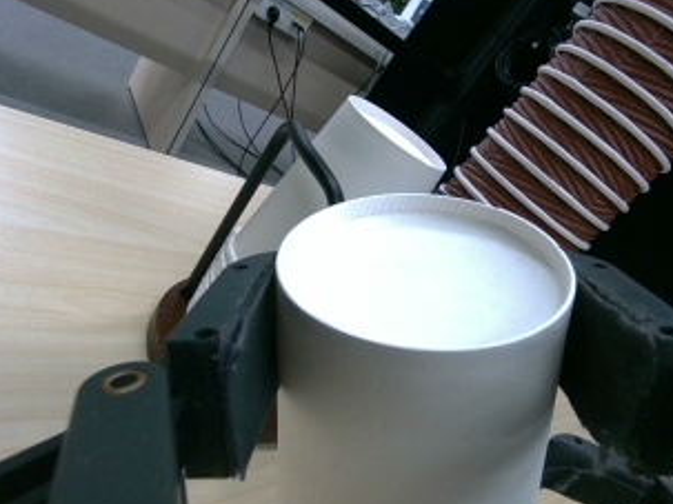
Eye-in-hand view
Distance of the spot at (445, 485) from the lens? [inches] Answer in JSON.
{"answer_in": 3.1}
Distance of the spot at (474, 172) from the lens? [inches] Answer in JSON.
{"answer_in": 10.2}
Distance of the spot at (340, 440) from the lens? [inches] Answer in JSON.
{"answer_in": 3.2}
